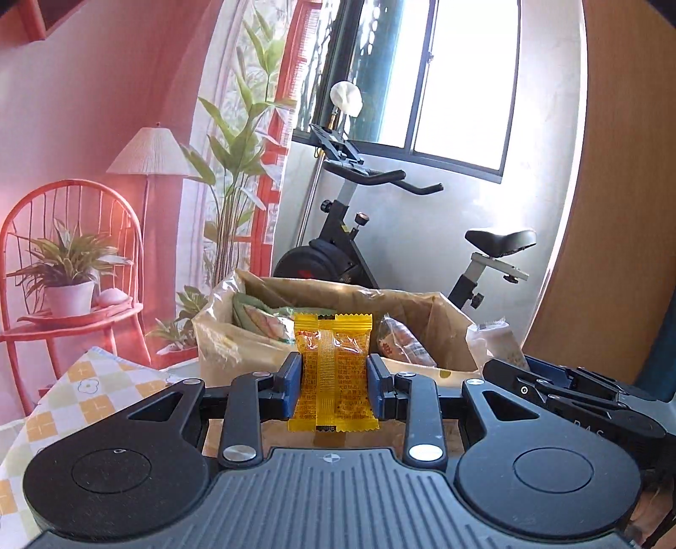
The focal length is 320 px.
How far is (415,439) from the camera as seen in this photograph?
65mm

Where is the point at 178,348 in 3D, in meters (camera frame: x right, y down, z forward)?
(-0.487, 0.196, 0.909)

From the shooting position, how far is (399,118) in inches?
56.38

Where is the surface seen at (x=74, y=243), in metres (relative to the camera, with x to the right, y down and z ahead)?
(-0.597, -0.100, 0.547)

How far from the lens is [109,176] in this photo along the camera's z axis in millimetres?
566

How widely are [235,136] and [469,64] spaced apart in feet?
3.796

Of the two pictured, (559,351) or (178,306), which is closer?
(559,351)

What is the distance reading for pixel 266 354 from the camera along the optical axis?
238mm

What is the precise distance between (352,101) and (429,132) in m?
0.426

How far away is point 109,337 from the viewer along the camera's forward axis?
2.271 ft

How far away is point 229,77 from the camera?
0.704 m

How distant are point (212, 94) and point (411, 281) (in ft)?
3.572

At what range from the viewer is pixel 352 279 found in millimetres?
1231

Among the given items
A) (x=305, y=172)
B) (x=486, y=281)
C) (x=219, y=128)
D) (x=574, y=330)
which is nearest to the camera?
(x=574, y=330)

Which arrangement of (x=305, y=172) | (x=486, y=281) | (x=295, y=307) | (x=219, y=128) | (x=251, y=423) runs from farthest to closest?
(x=305, y=172)
(x=486, y=281)
(x=219, y=128)
(x=295, y=307)
(x=251, y=423)

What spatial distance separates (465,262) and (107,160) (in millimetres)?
1268

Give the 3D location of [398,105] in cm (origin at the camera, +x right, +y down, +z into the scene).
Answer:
(34.0, -94.1, 142.6)

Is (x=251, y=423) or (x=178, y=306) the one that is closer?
(x=251, y=423)

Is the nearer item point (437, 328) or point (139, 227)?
point (437, 328)

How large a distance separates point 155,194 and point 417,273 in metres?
1.078

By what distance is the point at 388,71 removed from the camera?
4.640 feet

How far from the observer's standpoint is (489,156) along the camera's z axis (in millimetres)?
1190

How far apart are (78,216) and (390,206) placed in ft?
3.993
